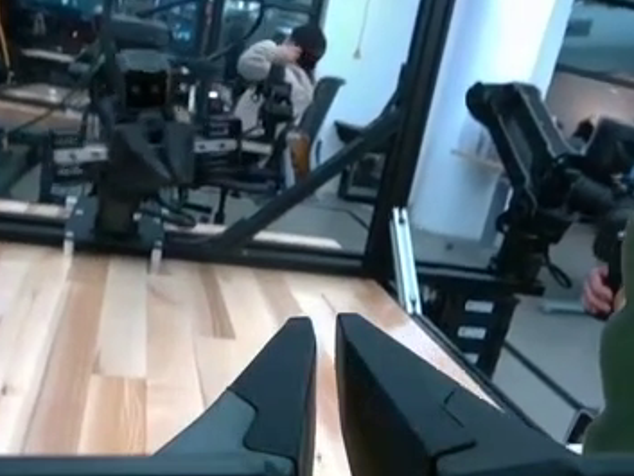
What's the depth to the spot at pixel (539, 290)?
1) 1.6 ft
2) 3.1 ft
2)
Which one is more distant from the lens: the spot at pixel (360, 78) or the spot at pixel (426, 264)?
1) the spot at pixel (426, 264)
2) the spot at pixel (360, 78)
2)
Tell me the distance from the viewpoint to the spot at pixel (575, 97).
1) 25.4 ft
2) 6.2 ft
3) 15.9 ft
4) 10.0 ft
3)
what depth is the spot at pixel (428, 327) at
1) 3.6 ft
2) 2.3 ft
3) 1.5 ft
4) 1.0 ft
2)
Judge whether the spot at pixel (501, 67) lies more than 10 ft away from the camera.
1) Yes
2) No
1)
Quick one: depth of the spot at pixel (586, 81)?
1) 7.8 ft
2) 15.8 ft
2)
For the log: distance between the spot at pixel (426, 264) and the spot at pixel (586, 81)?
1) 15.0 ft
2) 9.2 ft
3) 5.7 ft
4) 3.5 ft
1)
